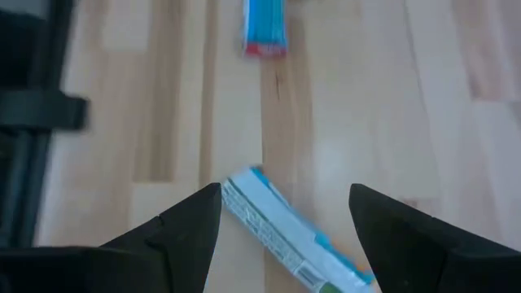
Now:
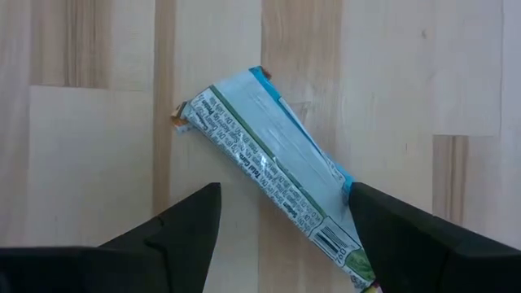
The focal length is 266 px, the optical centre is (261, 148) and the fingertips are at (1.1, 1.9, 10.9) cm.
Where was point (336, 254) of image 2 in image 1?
[313, 287]
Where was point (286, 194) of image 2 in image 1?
[276, 244]
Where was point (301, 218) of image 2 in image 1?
[287, 260]
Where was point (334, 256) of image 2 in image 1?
[312, 288]
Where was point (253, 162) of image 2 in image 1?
[254, 223]
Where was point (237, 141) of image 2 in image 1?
[244, 210]
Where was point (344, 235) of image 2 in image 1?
[317, 272]
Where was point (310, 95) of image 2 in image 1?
[295, 179]
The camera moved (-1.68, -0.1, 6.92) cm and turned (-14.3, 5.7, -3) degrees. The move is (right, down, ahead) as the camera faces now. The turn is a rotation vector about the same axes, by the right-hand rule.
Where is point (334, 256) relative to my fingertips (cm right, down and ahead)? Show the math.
Match in image 1: (312, 288)
Lens distortion: small
Corrected for the turn = (312, 288) rotated by (14.3, -5.7, 3) degrees = (277, 212)
Shift in x = 277 − 334 = -57 px
Pixels from centre = 277 − 261 = 16 px
Depth = (focal length × move right − pixels from centre × move ahead) ÷ shift = (266 × (-1.68) − 16 × 6.92) ÷ (-57) = (-446.88 − 110.72) ÷ (-57) = -557.6 ÷ (-57) = 9.8 cm
Right of the camera = (x − centre x) × depth ÷ focal length = (334 − 261) × 9.8 ÷ 266 = 2.7 cm
Down from the camera = (y − centre y) × depth ÷ focal length = (256 − 148) × 9.8 ÷ 266 = 4.0 cm
From the fingertips = (right, down, depth) − fingertips = (2.7, 4.0, 9.8) − (1.1, 1.9, 10.9) = (1.6, 2.1, -1.1) cm
Would closing now pinch that exact spot? maybe
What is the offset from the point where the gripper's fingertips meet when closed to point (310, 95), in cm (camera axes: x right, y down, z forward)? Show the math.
Match in image 1: (295, 179)
Lens distortion: small
Corrected for the turn = (295, 179) rotated by (14.3, -5.7, 3) degrees = (268, 113)
Shift in x = 268 − 310 = -42 px
Pixels from centre = 268 − 261 = 7 px
Depth = (focal length × move right − pixels from centre × move ahead) ÷ shift = (266 × (-1.68) − 7 × 6.92) ÷ (-42) = (-446.88 − 48.44) ÷ (-42) = -495.32 ÷ (-42) = 11.8 cm
Right of the camera = (x − centre x) × depth ÷ focal length = (310 − 261) × 11.8 ÷ 266 = 2.2 cm
Down from the camera = (y − centre y) × depth ÷ focal length = (95 − 148) × 11.8 ÷ 266 = -2.4 cm
From the fingertips = (right, down, depth) − fingertips = (2.2, -2.4, 11.8) − (1.1, 1.9, 10.9) = (1.1, -4.3, 0.9) cm
Would closing now pinch that exact spot? no
